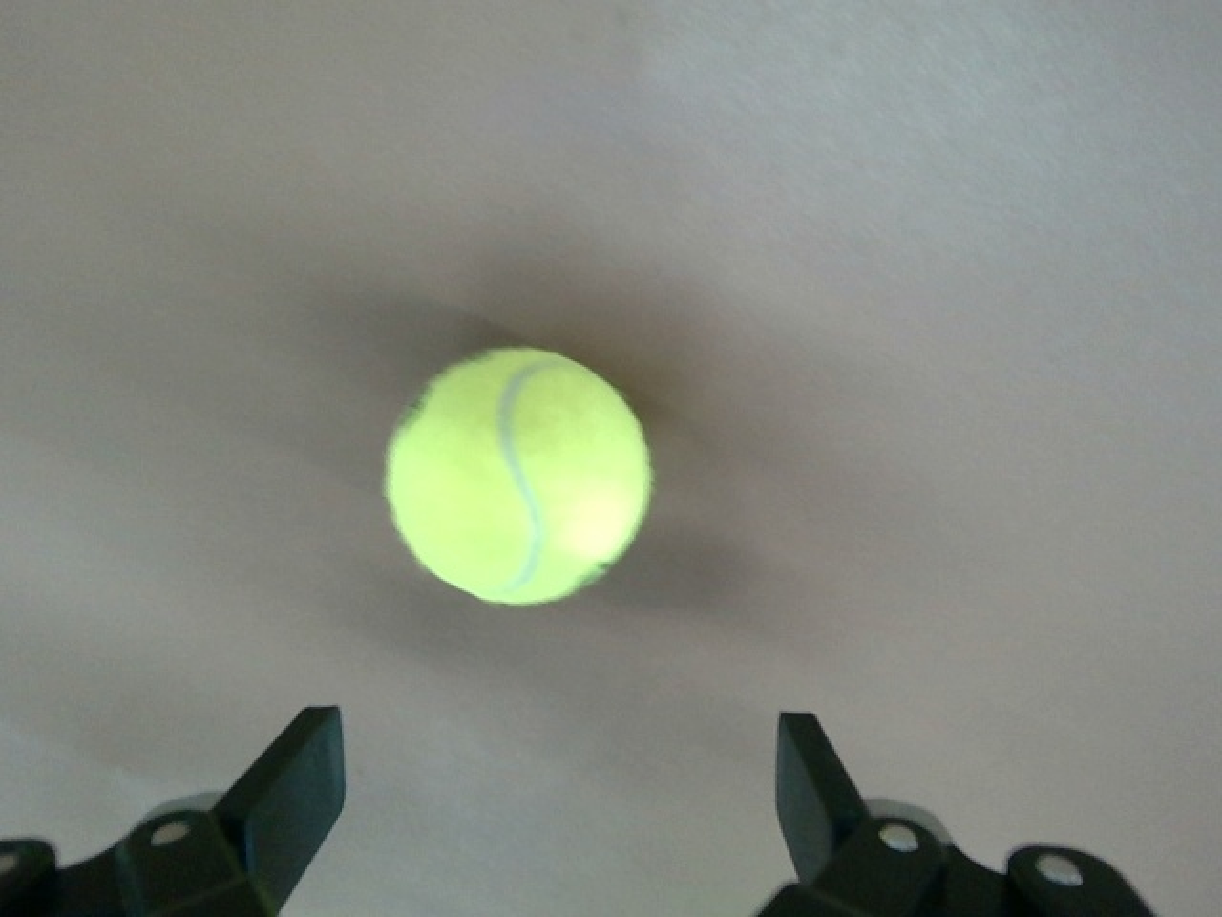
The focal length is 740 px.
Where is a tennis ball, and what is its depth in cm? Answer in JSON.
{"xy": [520, 478], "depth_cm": 17.2}
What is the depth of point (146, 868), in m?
0.098
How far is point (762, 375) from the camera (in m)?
0.217
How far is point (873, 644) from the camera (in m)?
0.243
